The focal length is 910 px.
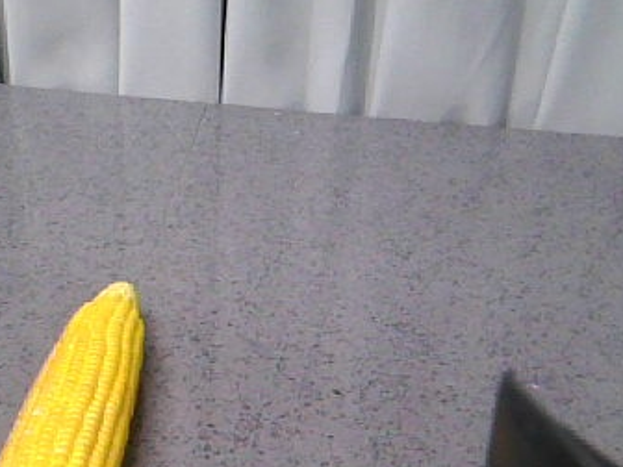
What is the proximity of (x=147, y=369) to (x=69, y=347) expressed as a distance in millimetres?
68

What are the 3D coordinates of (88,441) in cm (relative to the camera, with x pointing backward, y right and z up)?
(-37.8, -9.4, -8.8)

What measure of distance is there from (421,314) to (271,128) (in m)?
0.263

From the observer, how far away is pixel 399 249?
2.018 feet

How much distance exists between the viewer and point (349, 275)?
584 millimetres

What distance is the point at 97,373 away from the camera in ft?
1.360

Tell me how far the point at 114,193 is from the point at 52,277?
109mm

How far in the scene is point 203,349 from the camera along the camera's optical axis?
50.6cm

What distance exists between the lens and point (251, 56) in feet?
2.536

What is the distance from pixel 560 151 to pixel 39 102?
1.421 ft

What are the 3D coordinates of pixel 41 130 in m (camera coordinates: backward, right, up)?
(-0.719, -0.217, 0.083)

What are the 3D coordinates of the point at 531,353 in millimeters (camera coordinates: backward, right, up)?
(-533, 122, -67)

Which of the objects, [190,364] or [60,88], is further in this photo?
[60,88]

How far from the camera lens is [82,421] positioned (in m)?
0.388

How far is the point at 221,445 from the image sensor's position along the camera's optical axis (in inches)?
17.55

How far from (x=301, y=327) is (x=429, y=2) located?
1.086 ft

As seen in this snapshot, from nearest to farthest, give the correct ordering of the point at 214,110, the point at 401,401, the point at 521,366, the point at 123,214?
the point at 401,401 < the point at 521,366 < the point at 123,214 < the point at 214,110

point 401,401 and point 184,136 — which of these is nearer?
point 401,401

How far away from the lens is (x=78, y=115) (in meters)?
0.749

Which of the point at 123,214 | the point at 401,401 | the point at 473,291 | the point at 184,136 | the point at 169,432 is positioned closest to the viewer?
the point at 169,432

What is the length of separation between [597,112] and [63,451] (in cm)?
56.8

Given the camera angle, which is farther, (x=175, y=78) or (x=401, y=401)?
(x=175, y=78)

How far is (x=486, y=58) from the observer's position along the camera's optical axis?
765mm
